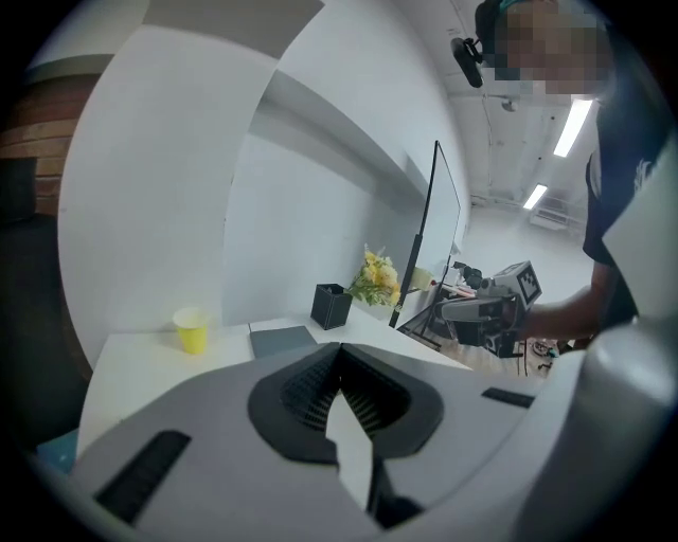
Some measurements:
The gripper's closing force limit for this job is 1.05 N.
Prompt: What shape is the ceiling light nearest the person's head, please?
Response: It is a long, narrow rectangle.

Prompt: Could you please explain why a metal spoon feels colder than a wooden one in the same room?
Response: Metal conducts heat away from your hand faster than wood does.

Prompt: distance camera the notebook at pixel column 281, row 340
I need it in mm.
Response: 363 mm

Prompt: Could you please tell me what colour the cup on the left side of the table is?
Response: The cup is yellow.

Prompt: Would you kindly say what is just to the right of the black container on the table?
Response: A bunch of flowers.

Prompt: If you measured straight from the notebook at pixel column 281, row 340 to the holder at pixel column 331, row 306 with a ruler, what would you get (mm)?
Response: 165 mm

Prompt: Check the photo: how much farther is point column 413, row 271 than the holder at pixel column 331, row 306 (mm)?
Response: 343 mm

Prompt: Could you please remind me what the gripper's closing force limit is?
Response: 1.05 N.

